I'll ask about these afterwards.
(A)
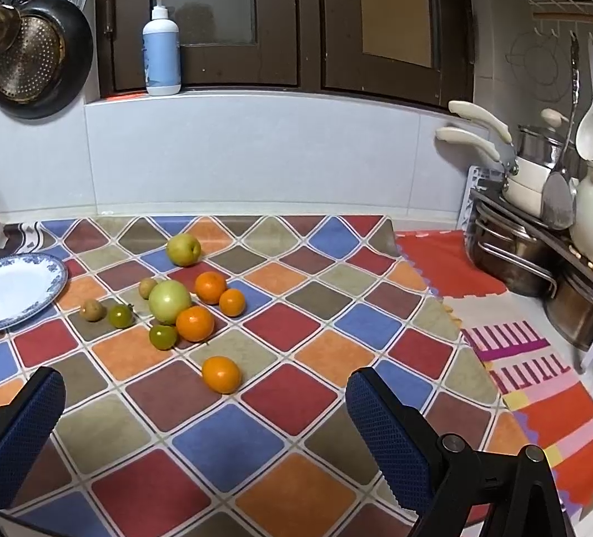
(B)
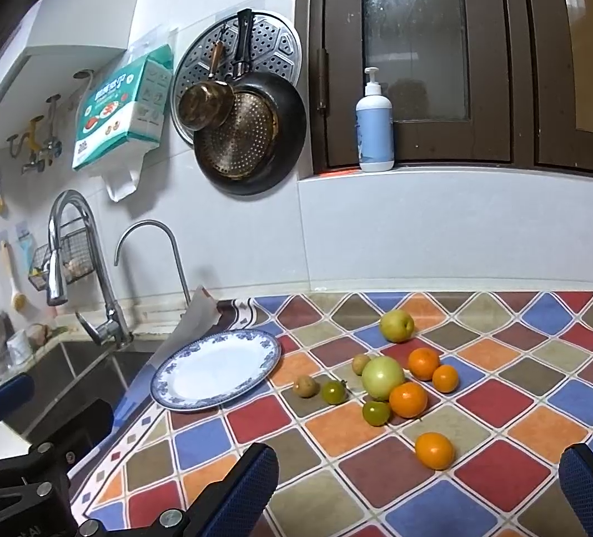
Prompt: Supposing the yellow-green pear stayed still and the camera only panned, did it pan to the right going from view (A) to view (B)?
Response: no

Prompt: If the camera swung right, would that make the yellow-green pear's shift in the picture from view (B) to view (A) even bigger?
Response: yes

